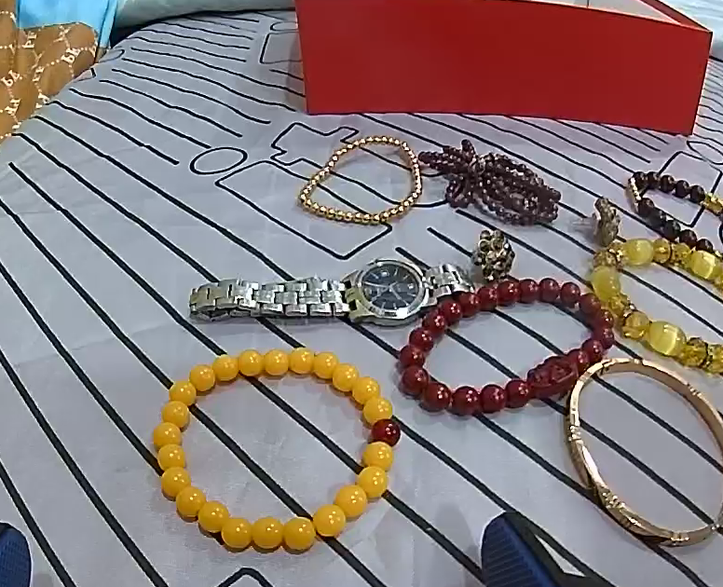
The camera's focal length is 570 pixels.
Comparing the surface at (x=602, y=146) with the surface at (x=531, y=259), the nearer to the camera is the surface at (x=531, y=259).
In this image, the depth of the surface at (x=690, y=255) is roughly 20.5 centimetres.
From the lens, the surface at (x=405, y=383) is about 16.0 centimetres away.
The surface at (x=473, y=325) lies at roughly 18.1 centimetres from the camera.
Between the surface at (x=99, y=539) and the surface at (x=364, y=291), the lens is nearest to the surface at (x=99, y=539).
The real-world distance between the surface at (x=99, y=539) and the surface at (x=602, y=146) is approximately 27.9 centimetres.
